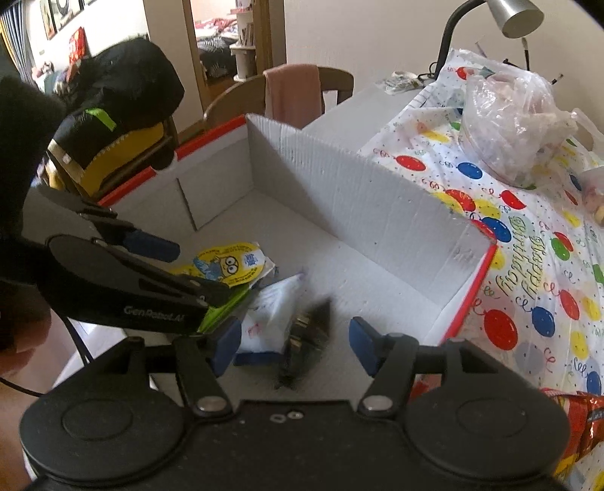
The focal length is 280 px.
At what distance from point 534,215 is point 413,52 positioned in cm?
68.2

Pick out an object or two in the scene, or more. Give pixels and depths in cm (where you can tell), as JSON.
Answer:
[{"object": "white pouch", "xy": [271, 313]}, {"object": "red foil wrapper", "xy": [581, 422]}, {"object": "dark snack", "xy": [309, 332]}, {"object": "balloon-print cloth", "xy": [529, 264], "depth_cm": 28.1}]

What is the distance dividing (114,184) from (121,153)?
20.4 centimetres

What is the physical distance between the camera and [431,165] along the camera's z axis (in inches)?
15.70

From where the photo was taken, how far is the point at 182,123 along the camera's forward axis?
1.788 m

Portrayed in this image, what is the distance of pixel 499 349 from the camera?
0.739 ft

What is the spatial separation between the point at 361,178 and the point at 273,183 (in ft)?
0.414

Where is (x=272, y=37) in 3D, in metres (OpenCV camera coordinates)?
(-0.222, -2.031, 2.017)

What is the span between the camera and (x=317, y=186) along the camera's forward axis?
0.283 meters

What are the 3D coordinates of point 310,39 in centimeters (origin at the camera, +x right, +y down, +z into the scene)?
(5.3, -83.9, 84.2)

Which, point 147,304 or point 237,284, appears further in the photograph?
point 237,284

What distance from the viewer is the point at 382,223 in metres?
0.251

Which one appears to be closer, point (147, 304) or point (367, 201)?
point (147, 304)

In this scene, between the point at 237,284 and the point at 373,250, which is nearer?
the point at 237,284

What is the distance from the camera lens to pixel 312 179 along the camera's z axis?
0.282 m

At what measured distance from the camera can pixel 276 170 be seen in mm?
311

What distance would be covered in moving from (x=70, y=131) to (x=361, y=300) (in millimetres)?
1578

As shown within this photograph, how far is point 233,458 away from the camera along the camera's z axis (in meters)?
0.041
